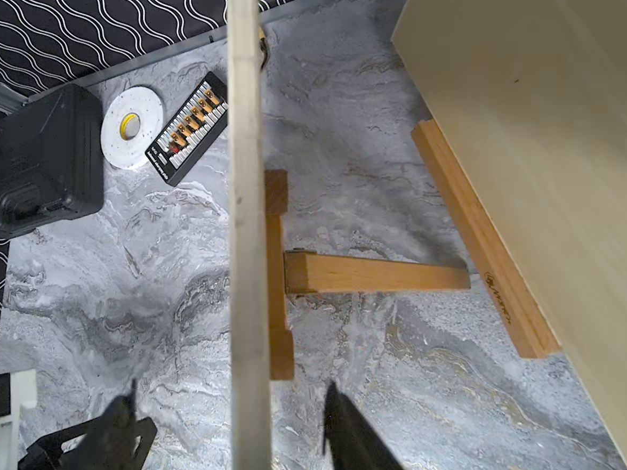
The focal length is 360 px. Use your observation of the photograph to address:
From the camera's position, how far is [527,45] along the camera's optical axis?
238 mm

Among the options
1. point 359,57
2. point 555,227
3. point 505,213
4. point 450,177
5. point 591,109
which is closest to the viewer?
point 591,109

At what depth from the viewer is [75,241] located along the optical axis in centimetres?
49.4

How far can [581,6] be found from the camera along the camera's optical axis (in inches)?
8.05

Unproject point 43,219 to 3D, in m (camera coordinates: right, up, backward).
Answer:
(-0.404, 0.021, -0.465)

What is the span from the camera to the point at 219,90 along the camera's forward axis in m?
0.45

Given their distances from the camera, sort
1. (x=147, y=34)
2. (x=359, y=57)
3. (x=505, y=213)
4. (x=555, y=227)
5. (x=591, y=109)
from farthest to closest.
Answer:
(x=147, y=34) → (x=359, y=57) → (x=505, y=213) → (x=555, y=227) → (x=591, y=109)

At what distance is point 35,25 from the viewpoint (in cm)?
45.5

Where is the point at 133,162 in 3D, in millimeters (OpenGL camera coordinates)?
(-265, 99, -480)

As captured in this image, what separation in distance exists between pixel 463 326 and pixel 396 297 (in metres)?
0.06

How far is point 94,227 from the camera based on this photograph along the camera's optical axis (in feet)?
1.61

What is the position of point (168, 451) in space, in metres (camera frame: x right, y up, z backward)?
(-0.174, -0.241, -0.413)

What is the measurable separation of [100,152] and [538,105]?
531mm

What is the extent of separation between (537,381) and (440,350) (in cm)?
7.1

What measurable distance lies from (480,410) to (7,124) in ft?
2.37

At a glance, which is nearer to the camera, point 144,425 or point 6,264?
point 144,425

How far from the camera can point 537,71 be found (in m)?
0.24

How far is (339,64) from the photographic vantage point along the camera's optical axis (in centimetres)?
43.9

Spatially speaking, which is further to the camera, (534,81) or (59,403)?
(59,403)

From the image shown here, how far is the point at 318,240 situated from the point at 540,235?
19.5 cm

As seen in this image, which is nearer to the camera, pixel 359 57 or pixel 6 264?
pixel 359 57

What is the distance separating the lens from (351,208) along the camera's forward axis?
0.41 m

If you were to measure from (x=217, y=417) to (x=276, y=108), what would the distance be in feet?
1.16
